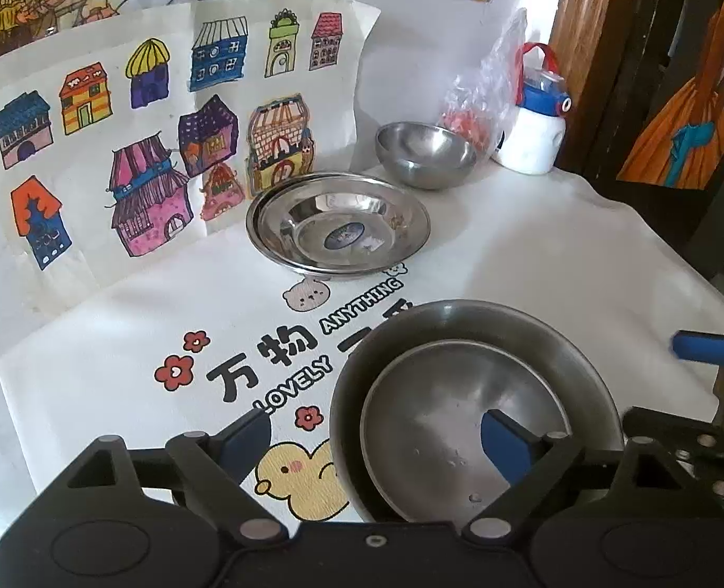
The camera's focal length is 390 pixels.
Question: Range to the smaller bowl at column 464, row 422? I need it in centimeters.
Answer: 21.8 cm

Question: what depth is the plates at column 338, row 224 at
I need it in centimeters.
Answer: 39.2 cm

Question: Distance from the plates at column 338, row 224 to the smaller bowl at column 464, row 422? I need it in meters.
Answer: 0.242 m

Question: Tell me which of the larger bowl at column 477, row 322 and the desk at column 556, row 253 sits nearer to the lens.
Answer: the larger bowl

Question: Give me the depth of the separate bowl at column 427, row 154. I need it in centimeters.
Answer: 48.2 cm

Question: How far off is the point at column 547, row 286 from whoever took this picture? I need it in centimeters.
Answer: 37.3 cm

